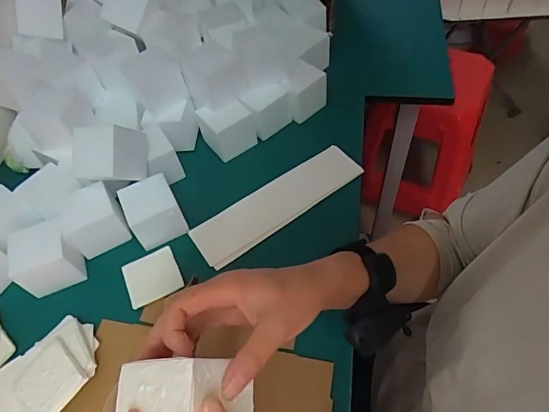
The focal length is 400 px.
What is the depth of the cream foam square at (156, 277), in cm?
52.3
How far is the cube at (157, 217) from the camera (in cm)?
54.7
